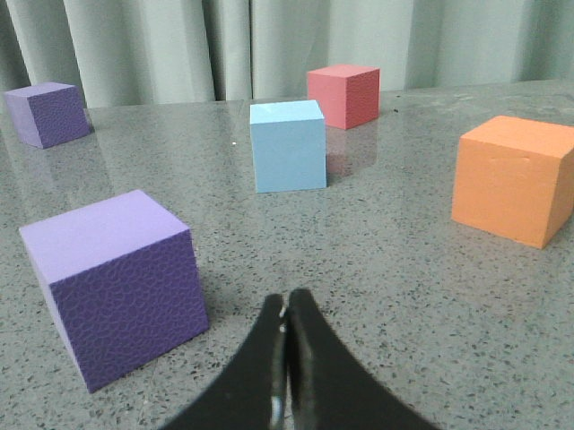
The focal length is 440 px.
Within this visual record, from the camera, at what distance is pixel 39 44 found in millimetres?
659

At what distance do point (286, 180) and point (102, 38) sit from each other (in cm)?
44.5

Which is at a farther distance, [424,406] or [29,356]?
[29,356]

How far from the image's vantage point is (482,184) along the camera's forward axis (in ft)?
0.939

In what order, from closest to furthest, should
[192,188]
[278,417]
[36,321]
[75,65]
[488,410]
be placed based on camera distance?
[278,417]
[488,410]
[36,321]
[192,188]
[75,65]

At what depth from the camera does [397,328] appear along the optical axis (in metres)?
0.223

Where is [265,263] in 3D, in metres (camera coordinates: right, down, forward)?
(-0.012, 0.038, 0.280)

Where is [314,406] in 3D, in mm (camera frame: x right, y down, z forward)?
(4, 30, 66)

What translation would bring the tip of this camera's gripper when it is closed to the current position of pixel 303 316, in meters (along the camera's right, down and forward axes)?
(0.001, -0.008, -0.020)

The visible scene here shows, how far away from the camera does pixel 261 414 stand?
2.51 inches

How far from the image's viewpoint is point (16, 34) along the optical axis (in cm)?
64.7

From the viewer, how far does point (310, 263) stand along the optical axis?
277mm

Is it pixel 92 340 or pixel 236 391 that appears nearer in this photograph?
pixel 236 391

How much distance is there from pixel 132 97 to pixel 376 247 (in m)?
0.551

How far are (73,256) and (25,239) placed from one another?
0.034m

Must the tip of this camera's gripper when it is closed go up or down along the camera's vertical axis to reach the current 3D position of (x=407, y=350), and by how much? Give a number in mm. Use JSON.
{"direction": "down", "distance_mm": 37}

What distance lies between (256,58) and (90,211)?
0.489m

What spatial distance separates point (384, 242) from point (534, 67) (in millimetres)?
558

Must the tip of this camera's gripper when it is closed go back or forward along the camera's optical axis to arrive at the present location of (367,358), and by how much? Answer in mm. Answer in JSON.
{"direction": "forward", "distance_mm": 90}

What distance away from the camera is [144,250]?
19.2 cm

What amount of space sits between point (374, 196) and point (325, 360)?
28.5 centimetres

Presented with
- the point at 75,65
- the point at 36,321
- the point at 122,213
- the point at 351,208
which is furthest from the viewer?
the point at 75,65

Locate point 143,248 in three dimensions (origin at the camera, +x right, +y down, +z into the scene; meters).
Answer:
(-0.061, 0.019, 0.191)

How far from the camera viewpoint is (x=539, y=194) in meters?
0.263

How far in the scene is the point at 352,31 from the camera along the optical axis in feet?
2.196

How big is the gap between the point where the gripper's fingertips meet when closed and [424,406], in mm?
100

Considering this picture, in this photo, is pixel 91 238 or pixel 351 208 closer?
pixel 91 238
